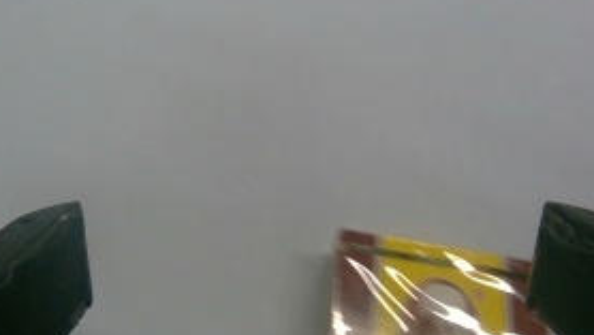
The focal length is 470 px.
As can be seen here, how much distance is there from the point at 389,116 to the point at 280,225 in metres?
0.063

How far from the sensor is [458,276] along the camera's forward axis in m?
0.132

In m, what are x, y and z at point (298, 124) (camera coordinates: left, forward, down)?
(0.000, 0.182, -0.016)

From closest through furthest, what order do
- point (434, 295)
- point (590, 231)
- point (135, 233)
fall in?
1. point (590, 231)
2. point (434, 295)
3. point (135, 233)

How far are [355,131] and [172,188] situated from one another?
0.073m

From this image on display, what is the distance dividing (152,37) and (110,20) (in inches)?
0.90

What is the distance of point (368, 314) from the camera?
0.125 metres

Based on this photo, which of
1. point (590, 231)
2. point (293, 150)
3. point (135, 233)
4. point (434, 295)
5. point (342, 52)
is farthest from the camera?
point (342, 52)

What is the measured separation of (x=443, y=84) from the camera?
0.645ft

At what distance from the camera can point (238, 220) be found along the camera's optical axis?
0.528 ft

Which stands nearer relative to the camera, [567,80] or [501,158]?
[501,158]

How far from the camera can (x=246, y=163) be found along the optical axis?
0.172 metres

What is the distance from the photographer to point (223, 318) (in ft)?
0.474

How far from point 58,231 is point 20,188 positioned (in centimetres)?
10.8

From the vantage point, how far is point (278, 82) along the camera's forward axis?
19.1 cm

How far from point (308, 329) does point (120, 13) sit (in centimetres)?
15.8

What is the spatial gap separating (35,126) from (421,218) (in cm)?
15.1

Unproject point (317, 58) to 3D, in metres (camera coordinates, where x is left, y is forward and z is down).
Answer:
(-0.008, 0.198, -0.045)

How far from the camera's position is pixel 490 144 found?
0.604ft

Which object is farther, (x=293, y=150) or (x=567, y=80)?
(x=567, y=80)

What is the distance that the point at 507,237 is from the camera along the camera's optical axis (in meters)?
0.166

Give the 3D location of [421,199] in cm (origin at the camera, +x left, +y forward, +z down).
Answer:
(-4.5, 17.0, 1.2)

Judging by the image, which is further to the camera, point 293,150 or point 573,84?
point 573,84
